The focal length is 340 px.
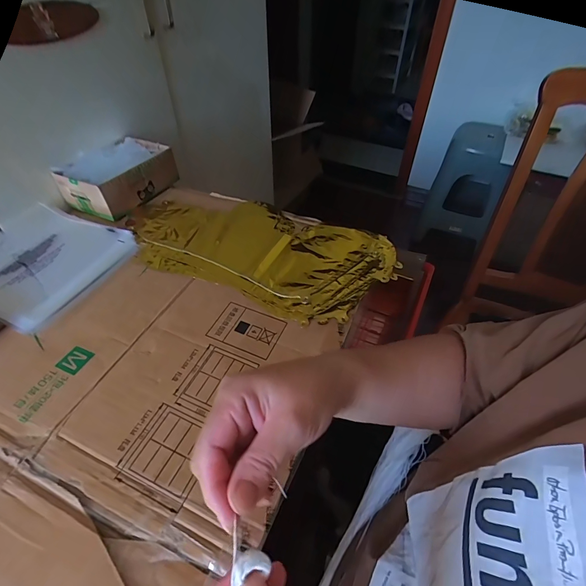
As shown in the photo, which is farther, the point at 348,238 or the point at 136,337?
the point at 348,238

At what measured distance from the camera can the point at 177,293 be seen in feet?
1.660

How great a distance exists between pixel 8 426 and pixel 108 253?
0.283 metres

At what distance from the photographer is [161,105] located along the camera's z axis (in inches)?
32.27

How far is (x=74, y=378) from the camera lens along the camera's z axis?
0.414 meters

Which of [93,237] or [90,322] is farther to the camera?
[93,237]

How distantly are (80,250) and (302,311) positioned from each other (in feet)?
1.277

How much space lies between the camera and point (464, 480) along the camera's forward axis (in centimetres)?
26.5

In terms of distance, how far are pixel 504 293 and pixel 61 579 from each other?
1.096 meters

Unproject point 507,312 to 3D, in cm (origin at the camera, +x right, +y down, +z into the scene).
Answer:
(62.6, 5.6, 100.1)

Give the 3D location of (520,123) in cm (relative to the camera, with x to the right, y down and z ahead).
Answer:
(137.9, -103.0, 208.6)

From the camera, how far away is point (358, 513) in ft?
1.539

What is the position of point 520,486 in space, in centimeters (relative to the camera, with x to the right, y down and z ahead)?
(14.0, 11.8, 21.1)

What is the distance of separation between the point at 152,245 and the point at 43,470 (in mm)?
362

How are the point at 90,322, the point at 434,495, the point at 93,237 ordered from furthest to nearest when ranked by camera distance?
the point at 93,237 → the point at 90,322 → the point at 434,495

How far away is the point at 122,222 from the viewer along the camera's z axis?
643 mm

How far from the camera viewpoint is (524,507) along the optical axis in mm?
203

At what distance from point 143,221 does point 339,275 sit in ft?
1.253

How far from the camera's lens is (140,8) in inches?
26.24

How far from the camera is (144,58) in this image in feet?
2.400

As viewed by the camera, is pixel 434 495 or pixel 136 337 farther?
pixel 136 337

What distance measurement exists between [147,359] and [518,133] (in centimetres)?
248.9

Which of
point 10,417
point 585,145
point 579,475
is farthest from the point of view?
point 585,145
